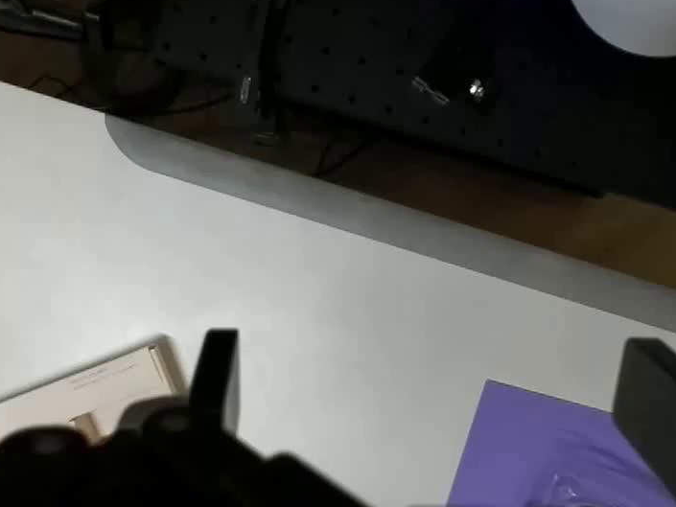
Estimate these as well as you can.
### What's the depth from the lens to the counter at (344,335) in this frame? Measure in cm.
The depth is 60.9 cm.

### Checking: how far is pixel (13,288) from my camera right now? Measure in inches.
It's roughly 23.7 in from the lens.

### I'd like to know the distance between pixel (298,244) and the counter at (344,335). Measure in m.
Straight line: 0.089 m.

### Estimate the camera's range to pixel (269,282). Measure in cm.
Close to 60.2 cm.

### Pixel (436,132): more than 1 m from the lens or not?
nope

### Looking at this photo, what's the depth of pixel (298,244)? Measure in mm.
Depth: 599 mm.

